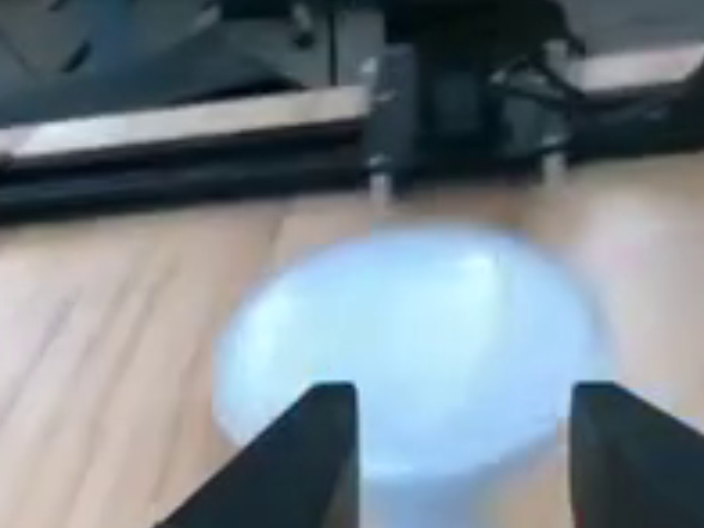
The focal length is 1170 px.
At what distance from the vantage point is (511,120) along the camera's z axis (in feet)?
2.395

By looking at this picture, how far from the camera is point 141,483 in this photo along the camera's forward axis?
20.54 inches

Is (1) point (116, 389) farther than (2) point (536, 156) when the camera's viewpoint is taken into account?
No

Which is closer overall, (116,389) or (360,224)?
(116,389)

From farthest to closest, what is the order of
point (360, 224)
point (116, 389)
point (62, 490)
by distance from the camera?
point (360, 224) → point (116, 389) → point (62, 490)

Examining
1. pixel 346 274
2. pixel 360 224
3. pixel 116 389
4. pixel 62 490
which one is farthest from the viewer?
pixel 360 224

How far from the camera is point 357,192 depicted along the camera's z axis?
2.462ft

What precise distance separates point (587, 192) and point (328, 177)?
17.0 cm

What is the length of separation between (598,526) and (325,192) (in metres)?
0.667

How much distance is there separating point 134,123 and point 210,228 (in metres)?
0.218

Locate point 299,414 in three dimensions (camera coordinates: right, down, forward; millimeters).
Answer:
(-4, 13, 98)

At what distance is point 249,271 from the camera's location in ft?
2.247

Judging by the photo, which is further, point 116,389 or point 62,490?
point 116,389

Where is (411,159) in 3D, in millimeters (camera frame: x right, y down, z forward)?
(37, -65, 723)

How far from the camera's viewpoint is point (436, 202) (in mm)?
720

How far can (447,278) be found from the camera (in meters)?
0.283

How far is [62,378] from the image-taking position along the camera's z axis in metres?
0.611

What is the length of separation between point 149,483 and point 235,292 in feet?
0.540

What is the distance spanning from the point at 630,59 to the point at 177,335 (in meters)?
0.413

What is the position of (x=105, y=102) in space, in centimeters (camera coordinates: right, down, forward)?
(-31.4, -20.6, 148.2)

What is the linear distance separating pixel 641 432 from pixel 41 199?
2.443ft

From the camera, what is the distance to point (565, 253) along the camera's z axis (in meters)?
0.640

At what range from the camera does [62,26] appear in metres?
2.980
